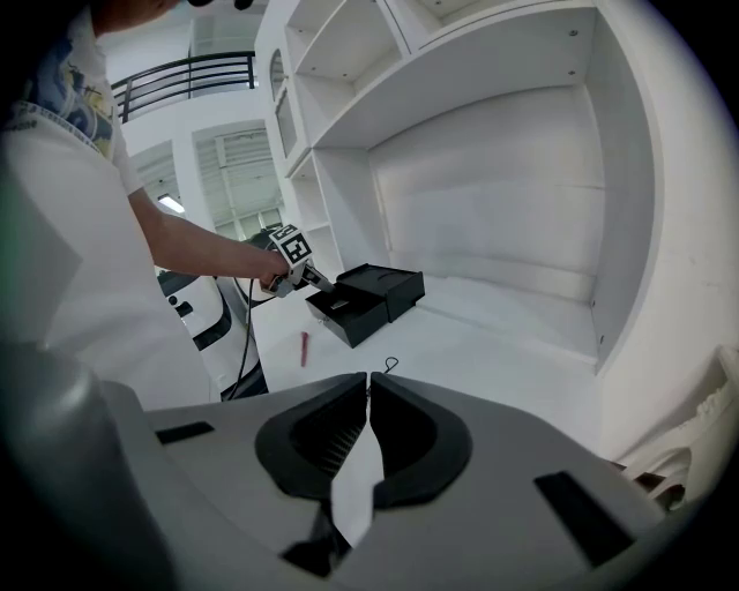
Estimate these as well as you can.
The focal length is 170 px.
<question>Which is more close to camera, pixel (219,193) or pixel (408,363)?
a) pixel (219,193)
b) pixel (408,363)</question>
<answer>b</answer>
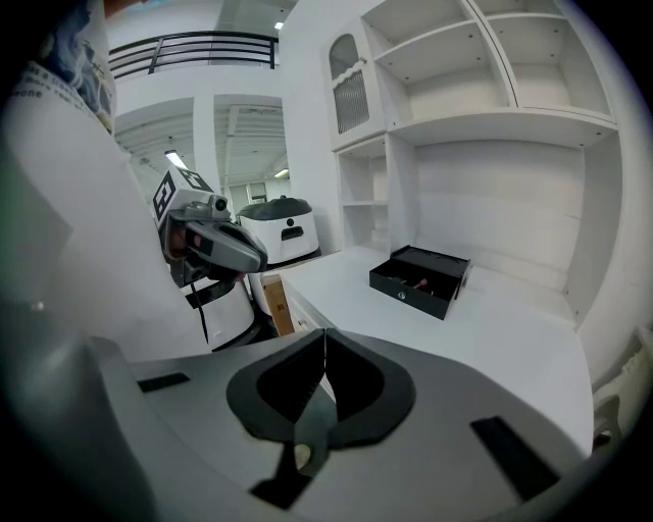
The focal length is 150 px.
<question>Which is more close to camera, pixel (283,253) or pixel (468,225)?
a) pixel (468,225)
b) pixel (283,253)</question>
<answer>a</answer>
